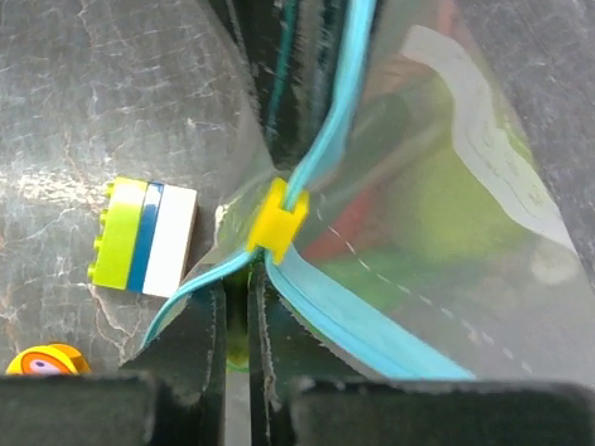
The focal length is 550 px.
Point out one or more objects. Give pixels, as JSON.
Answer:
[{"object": "yellow slider", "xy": [276, 218]}]

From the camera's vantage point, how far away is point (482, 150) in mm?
399

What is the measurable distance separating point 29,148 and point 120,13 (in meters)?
0.111

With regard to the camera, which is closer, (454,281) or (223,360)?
(223,360)

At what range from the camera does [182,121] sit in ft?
1.157

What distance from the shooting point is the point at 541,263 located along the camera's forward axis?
38.0cm

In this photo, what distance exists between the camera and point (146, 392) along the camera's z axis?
3.5cm

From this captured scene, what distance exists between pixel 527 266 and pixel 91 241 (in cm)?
28.6

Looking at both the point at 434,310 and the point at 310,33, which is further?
the point at 434,310

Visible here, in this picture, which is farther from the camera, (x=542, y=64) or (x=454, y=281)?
(x=542, y=64)

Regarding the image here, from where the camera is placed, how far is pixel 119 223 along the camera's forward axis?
30.2cm

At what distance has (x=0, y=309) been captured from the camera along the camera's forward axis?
1.025ft

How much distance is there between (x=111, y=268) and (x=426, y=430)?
0.945 feet

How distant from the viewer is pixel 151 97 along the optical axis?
35.2 centimetres

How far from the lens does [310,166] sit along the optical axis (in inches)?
4.42

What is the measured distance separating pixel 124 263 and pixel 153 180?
0.216 ft

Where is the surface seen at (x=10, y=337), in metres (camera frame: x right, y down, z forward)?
(-0.171, 0.068, 0.310)

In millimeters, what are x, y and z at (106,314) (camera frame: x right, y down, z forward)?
(-116, 55, 322)
